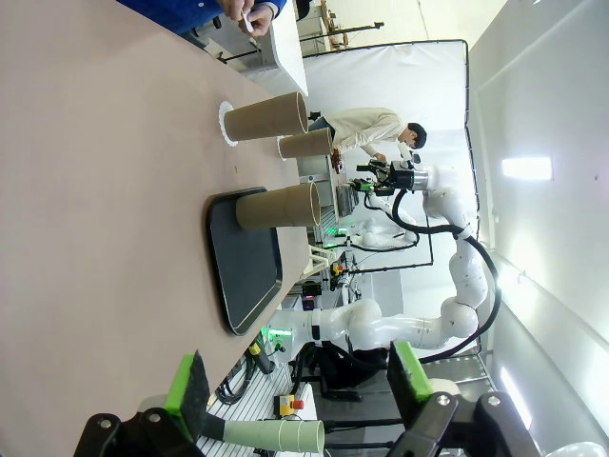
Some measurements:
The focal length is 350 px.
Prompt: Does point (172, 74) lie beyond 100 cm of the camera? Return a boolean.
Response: False

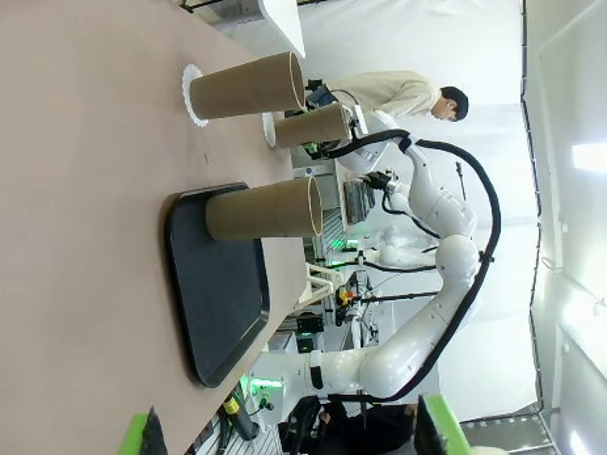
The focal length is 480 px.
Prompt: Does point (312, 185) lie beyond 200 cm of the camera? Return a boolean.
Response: False

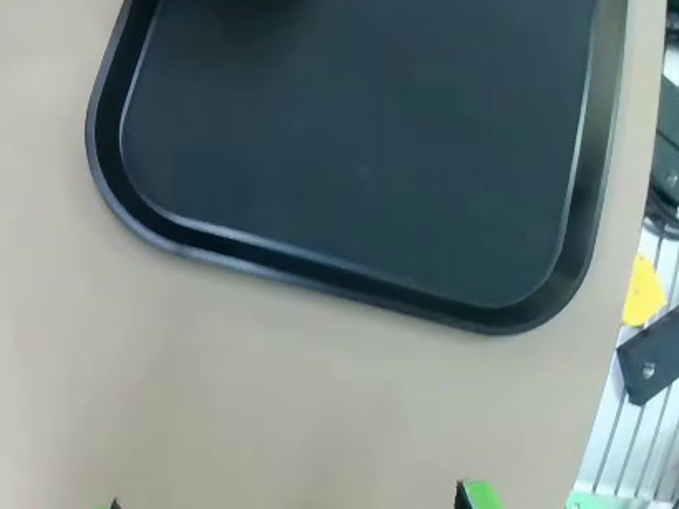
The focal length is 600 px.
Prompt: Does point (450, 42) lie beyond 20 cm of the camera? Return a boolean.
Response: True

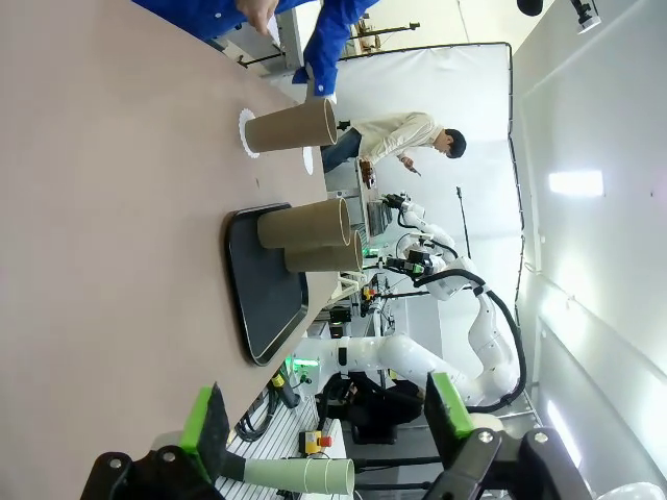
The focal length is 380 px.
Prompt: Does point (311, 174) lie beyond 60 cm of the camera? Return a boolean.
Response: True

